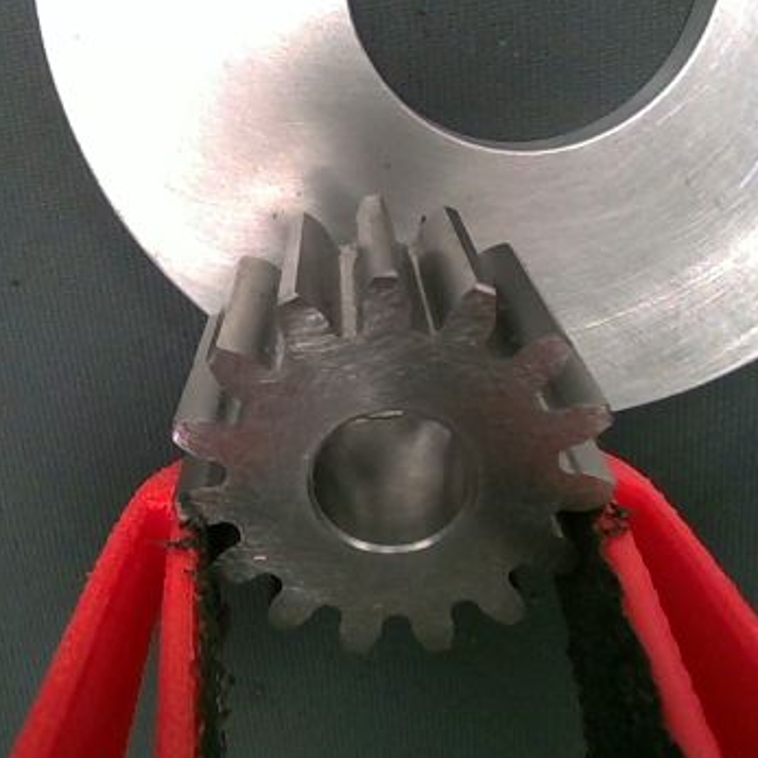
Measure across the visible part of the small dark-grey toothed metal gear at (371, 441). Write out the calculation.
Real size ≈ 3.6 cm
Endpoints: (234, 527), (557, 327)
Size in pixels = √((557 − 234)² + (527 − 327)²) = 380 px
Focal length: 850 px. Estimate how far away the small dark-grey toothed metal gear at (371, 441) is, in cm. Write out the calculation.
Depth = focal length × real size ÷ size in pixels = 850 × 3.6 ÷ 380 = 8.1 cm
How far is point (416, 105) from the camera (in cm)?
12.5
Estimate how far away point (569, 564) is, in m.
0.081
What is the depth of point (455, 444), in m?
0.081
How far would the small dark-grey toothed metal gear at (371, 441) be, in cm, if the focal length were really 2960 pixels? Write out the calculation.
Depth = focal length × real size ÷ size in pixels = 2960 × 3.6 ÷ 380 = 28.0 cm
